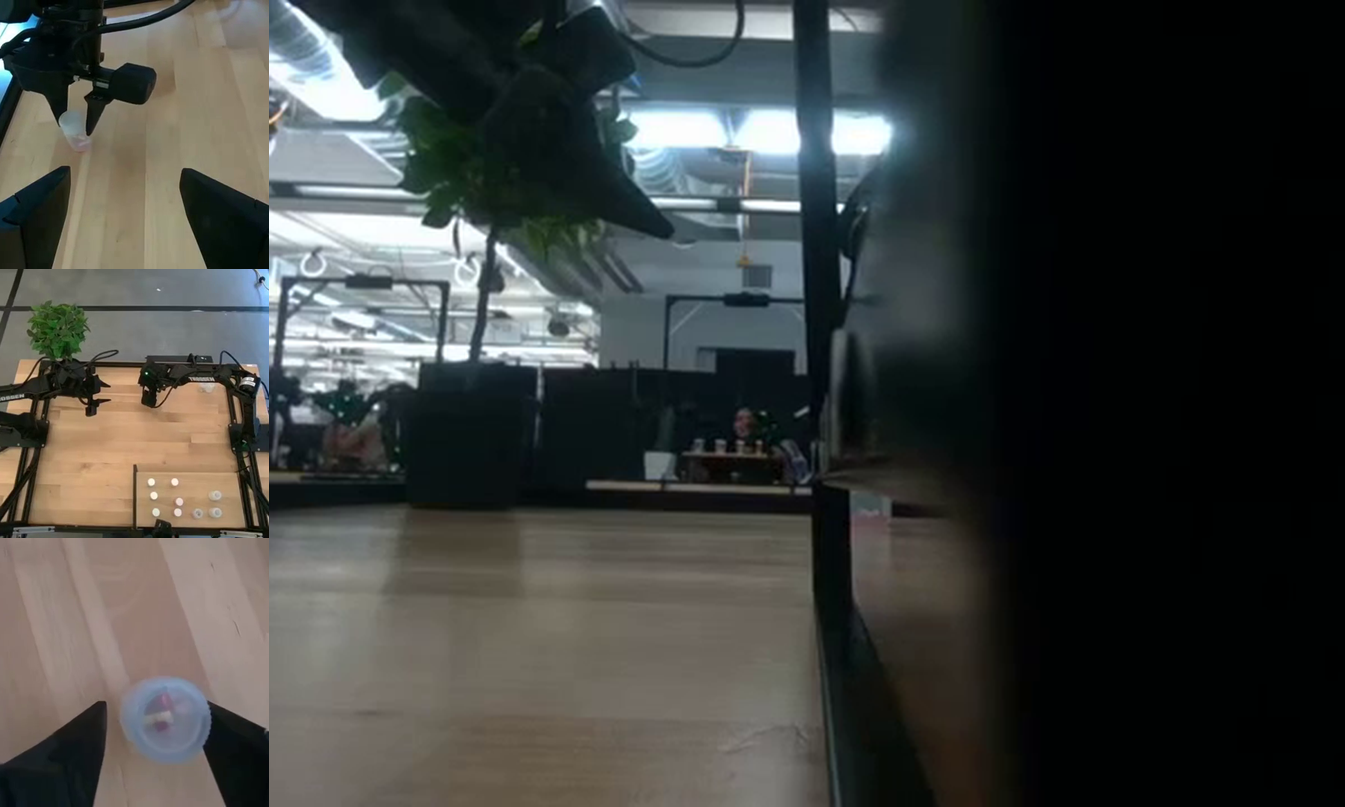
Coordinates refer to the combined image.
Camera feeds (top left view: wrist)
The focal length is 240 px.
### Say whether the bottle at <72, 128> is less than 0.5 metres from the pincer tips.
yes

